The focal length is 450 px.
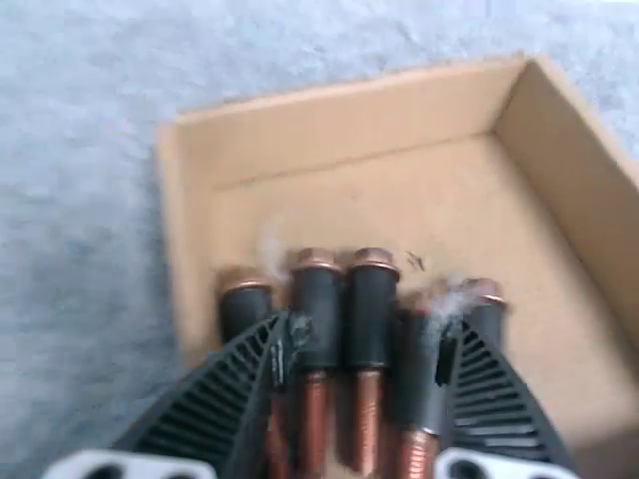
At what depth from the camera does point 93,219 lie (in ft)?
0.641

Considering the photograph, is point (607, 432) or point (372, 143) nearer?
point (607, 432)

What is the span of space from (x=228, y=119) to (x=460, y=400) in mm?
137

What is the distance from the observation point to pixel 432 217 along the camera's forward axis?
19.6cm

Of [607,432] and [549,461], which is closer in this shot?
[549,461]

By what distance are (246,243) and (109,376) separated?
7.0cm

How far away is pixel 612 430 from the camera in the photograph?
0.500 ft

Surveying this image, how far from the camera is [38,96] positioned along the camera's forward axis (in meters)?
0.235

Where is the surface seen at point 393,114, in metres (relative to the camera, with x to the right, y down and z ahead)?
(0.027, -0.054, 0.191)

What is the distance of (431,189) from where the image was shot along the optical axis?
20.4cm

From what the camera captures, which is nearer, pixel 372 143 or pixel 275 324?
pixel 275 324

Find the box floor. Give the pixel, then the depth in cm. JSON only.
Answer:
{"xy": [399, 191], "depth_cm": 20.3}

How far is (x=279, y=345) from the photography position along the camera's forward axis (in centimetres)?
11.4

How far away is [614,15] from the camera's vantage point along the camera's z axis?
0.283 meters

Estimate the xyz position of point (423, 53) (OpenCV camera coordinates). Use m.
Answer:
(0.053, -0.107, 0.258)

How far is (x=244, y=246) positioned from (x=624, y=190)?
0.144 m

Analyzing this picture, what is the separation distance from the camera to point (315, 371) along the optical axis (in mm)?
145

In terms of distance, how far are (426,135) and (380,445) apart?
0.439 ft
